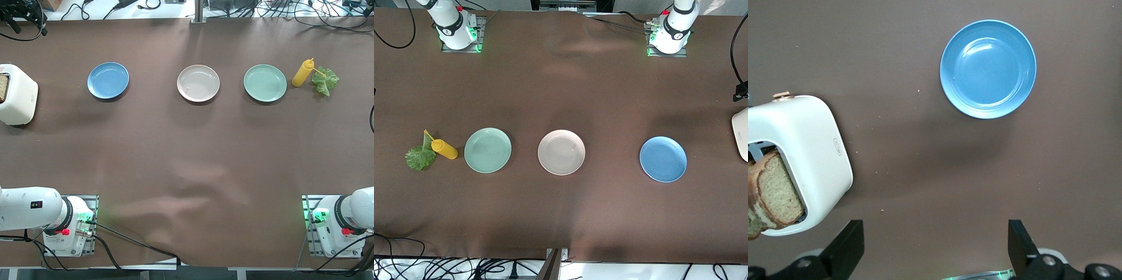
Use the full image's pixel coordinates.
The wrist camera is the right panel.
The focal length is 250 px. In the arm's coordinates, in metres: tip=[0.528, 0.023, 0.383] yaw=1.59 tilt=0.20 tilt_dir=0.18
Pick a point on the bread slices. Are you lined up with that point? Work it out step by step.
Bread slices: pixel (773, 195)
Where the gripper would land: (940, 109)
Error right in the picture ≈ -0.248 m
Error up in the picture ≈ -0.079 m
Picture right, in the arm's axes = (cos(yaw), sin(yaw)) = (cos(1.59), sin(1.59)) = (-0.019, 1.000)
Picture up, in the arm's axes = (-sin(yaw), cos(yaw)) = (-1.000, -0.019)
Move = error right * picture right + error up * picture up = -0.248 * (-0.019, 1.000) + (-0.079) * (-1.000, -0.019) = (0.084, -0.246) m
Target = tip + move = (0.528, 0.023) + (0.084, -0.246) = (0.612, -0.223) m
Distance to move = sqrt(0.084^2 + (-0.246)^2) = 0.260 m
Lined up (within 0.02 m)? 0.260 >= 0.02, so no
